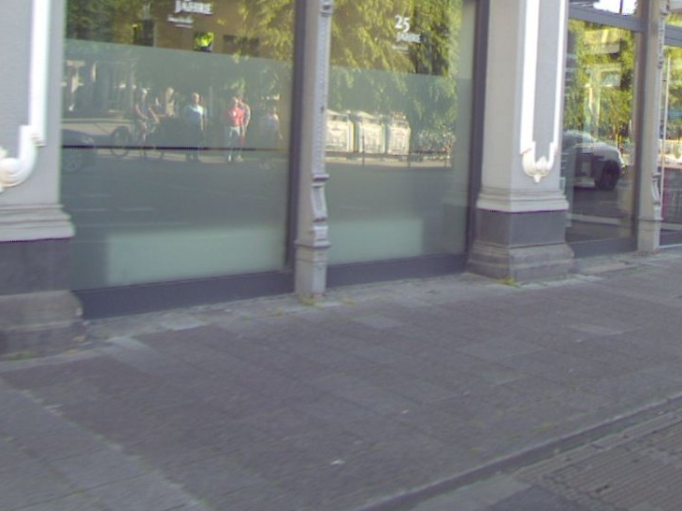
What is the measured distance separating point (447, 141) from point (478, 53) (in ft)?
2.65

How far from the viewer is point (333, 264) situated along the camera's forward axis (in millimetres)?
7090

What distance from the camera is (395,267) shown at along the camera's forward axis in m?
7.58

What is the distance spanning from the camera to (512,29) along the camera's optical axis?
7.94m

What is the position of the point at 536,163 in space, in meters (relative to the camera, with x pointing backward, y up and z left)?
(-8.17, 0.79, -1.73)

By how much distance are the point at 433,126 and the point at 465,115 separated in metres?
0.66

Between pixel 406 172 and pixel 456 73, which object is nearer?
pixel 406 172

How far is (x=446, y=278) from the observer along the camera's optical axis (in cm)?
765

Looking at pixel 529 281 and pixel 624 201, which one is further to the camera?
pixel 624 201

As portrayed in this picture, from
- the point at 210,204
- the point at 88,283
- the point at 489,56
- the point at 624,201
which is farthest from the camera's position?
the point at 624,201

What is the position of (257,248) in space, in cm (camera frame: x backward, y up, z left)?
(-681, 5, 60)

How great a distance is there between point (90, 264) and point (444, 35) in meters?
4.02

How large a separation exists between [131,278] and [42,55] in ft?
52.3

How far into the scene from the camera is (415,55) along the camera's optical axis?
801 cm

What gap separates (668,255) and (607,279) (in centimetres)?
182

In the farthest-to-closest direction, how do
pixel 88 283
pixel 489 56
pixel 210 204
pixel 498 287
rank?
pixel 489 56
pixel 498 287
pixel 210 204
pixel 88 283

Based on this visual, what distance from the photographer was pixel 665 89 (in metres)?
10.2

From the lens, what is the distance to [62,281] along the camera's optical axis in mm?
5201

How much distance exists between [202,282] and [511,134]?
3.21 m

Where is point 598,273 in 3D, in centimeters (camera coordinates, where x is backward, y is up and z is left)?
(-849, -15, -234)

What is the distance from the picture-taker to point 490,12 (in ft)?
26.3

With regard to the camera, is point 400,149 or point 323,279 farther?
point 400,149

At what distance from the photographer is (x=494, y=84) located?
26.6 ft
